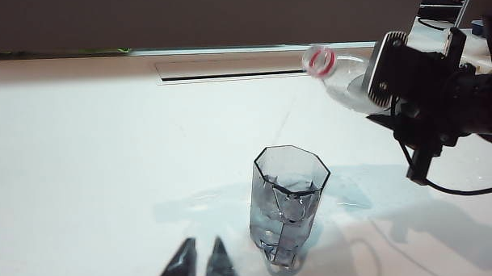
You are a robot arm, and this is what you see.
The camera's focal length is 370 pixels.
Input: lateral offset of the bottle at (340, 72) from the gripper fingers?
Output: right by 11.1 cm
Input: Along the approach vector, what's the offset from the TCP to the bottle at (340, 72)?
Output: 28.9 cm
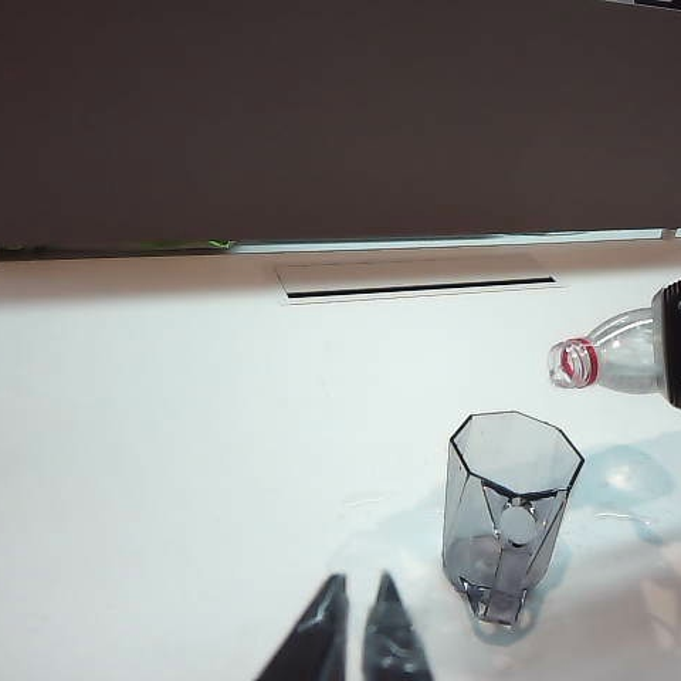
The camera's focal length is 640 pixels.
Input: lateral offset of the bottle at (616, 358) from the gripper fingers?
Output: right by 12.8 cm
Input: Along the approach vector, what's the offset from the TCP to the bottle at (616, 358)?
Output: 29.0 cm
